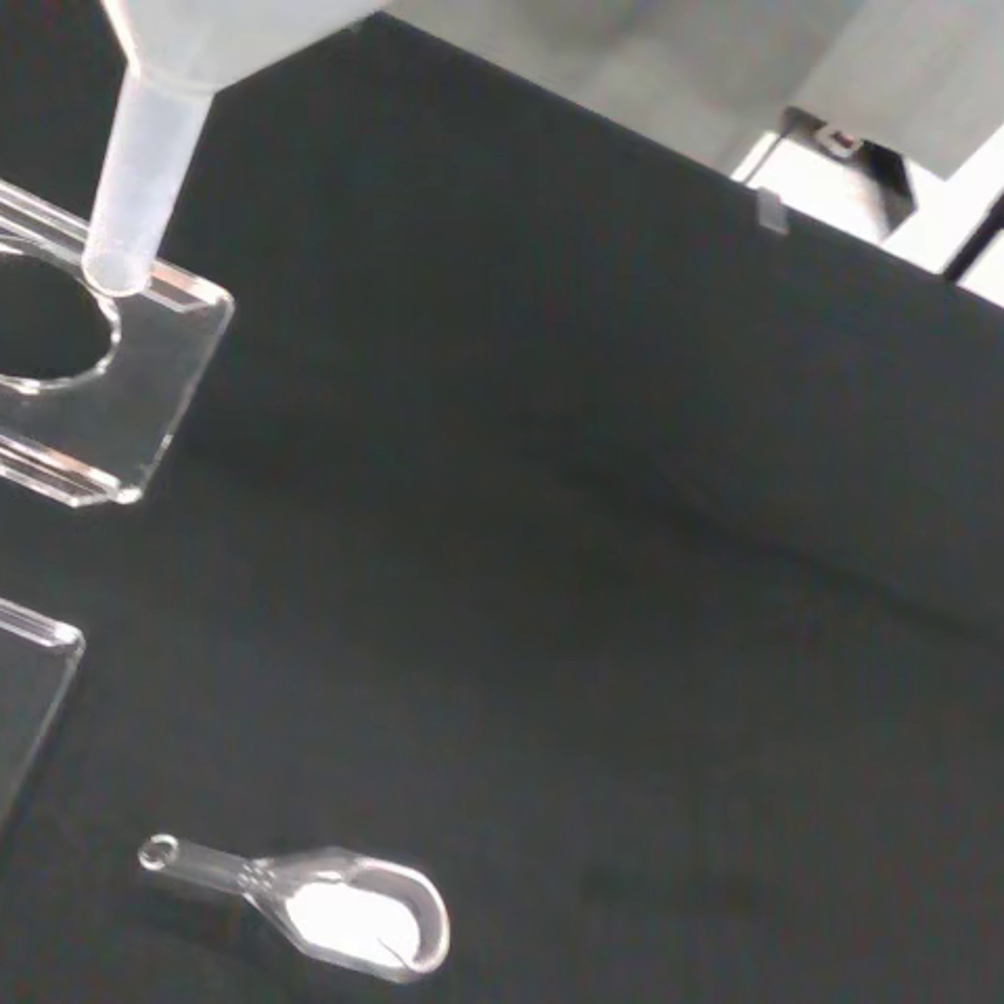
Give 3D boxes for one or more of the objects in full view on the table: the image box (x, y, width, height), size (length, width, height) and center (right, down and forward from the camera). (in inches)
- clear glass scoop: [138, 835, 312, 148]; [4.1, 1.1, 1.0]; [-2.6, 5.1, 16.5] in

